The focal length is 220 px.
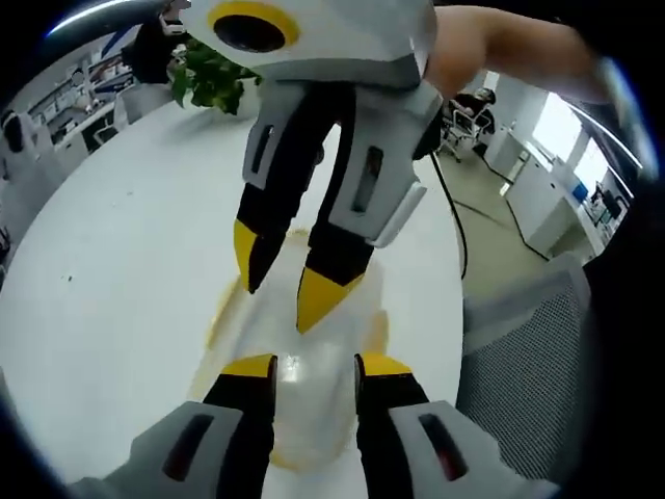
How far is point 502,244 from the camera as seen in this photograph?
1534 mm

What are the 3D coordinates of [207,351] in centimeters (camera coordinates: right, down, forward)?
(-12.1, 10.2, 18.5)

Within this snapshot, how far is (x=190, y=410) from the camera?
0.05m

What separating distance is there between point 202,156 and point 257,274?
1.294 feet

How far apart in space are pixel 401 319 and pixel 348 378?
92 millimetres

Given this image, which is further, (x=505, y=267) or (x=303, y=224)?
(x=505, y=267)

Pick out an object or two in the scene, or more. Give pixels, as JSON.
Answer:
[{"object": "clear container", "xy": [312, 395]}, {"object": "white bench", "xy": [125, 240]}]

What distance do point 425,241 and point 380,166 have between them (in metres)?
0.27

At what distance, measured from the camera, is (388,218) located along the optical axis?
3.09 inches

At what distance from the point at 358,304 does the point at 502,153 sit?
10.936 feet

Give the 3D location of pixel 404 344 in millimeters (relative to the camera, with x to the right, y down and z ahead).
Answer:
(87, 103, 217)

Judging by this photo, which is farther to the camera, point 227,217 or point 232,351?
point 227,217

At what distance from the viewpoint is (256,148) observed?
4.21 inches

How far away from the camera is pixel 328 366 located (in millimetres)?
196

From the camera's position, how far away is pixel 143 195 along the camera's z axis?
0.30m

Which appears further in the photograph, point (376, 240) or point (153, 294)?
point (153, 294)

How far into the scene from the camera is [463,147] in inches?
99.20

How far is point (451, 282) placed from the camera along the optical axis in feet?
0.90
